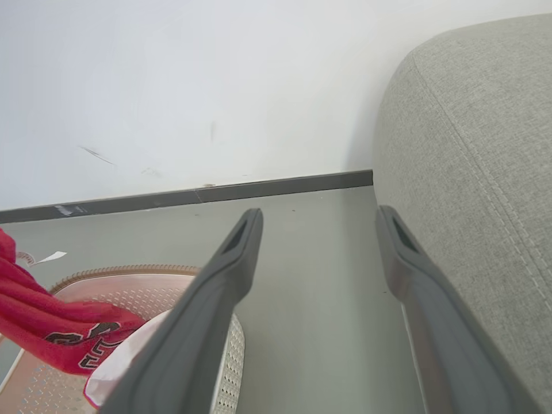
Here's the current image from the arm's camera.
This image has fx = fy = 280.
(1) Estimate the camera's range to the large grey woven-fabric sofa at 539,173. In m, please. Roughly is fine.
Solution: 0.14 m.
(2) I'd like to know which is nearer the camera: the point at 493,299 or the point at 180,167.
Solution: The point at 493,299.
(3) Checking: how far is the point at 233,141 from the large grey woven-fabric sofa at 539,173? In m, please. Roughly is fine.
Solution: 0.46 m.
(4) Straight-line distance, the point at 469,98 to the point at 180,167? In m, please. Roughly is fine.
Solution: 0.52 m.
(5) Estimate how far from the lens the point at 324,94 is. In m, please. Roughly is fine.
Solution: 0.44 m.
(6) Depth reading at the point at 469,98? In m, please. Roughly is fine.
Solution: 0.20 m.
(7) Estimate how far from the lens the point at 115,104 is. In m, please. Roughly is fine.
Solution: 0.49 m.
